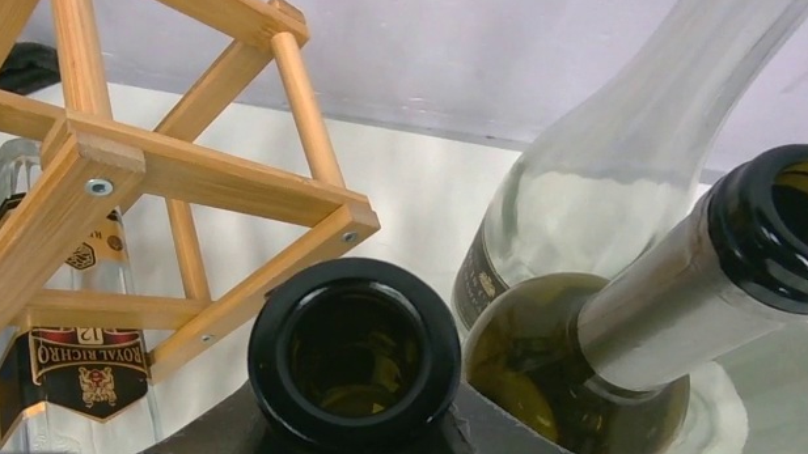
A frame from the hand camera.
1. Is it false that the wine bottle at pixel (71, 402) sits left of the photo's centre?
no
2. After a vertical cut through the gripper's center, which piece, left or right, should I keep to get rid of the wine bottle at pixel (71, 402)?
right
